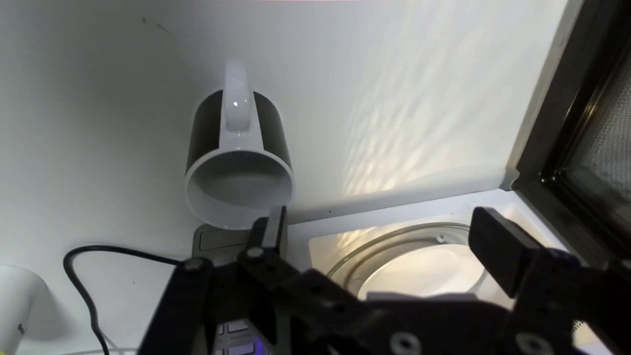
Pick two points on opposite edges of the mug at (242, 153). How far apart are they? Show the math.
Physical size ≈ 12.4 cm
Opposite edges: (232, 229), (252, 91)
Size in pixels = √((252 - 232)² + (229 - 91)²) = 139 px
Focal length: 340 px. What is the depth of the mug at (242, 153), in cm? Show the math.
Distance = focal length · physical size / size in pixels = 340 · 12.4 / 139 = 30.3 cm
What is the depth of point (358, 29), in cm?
30.1
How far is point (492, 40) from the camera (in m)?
0.331
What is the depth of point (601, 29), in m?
0.307
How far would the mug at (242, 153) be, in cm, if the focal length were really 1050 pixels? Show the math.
Distance = focal length · physical size / size in pixels = 1050 · 12.4 / 139 = 93.7 cm
